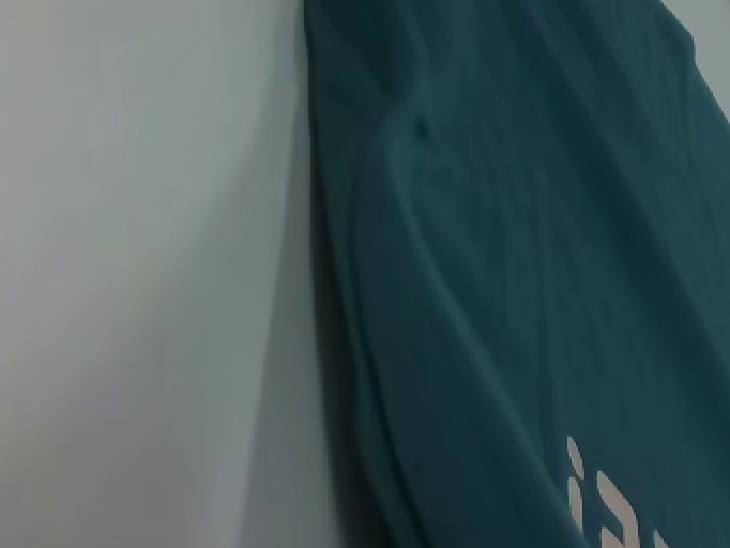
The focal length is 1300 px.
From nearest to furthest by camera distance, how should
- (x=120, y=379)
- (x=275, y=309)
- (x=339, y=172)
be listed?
(x=120, y=379) < (x=275, y=309) < (x=339, y=172)

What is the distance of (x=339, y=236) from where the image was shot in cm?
30.7

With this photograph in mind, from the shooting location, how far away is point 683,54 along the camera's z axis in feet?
2.500

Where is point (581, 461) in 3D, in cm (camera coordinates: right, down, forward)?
(6.5, 5.6, 39.3)

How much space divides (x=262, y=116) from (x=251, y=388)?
7.5 cm

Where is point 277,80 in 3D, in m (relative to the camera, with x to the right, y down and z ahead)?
(-0.022, -0.048, 0.318)

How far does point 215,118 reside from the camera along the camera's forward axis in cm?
28.5

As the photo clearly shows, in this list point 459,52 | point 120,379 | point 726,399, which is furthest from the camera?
point 726,399

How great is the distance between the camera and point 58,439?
208 millimetres

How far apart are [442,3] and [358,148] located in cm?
12.7

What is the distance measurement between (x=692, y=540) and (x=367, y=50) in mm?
219

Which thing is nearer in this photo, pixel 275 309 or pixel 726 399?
pixel 275 309

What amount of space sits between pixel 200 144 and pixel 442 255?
0.098m

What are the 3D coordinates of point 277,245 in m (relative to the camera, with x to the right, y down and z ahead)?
(-0.019, -0.006, 0.288)

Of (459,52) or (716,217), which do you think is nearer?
(459,52)

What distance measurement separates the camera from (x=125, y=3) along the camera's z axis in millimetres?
271

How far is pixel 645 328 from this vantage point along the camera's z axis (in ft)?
1.669

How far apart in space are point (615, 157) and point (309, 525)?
1.020 ft

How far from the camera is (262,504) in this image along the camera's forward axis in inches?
9.75

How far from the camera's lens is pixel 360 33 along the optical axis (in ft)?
1.167

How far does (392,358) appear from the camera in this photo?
294 mm

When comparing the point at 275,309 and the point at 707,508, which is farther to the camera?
the point at 707,508

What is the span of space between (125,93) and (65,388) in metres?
0.071
